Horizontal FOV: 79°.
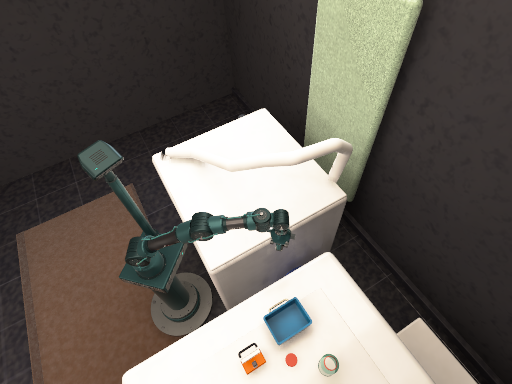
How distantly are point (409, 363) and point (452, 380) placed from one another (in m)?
0.433

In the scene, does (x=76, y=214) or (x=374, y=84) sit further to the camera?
(x=76, y=214)

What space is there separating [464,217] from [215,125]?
2.686m

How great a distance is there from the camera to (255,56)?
9.855 feet

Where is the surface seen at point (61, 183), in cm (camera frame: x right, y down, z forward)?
(-204.0, -8.9, 322.6)

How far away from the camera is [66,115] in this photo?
121.74 inches

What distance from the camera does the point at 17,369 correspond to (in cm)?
222.4

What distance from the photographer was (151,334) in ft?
7.541

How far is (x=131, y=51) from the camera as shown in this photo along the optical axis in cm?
298.0

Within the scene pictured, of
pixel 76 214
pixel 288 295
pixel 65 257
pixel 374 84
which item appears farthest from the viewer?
pixel 76 214

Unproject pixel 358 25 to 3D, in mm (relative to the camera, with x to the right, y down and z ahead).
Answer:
(522, -849, 1568)

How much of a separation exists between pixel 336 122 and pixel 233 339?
1.499m

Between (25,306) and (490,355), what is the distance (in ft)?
11.097

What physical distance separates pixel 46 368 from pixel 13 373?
243 millimetres

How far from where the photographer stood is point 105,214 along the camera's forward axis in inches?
116.21

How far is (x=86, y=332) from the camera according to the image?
7.656ft

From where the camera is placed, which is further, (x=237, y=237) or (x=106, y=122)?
(x=106, y=122)

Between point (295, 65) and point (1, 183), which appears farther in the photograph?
point (1, 183)

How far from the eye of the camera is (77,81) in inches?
115.08

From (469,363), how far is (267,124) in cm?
216.2

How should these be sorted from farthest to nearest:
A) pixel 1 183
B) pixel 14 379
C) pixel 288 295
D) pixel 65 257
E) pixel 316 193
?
pixel 1 183 → pixel 65 257 → pixel 14 379 → pixel 316 193 → pixel 288 295

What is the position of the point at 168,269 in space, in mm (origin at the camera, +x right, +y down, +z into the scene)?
(-497, 441, 1749)

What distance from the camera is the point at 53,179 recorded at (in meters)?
3.265
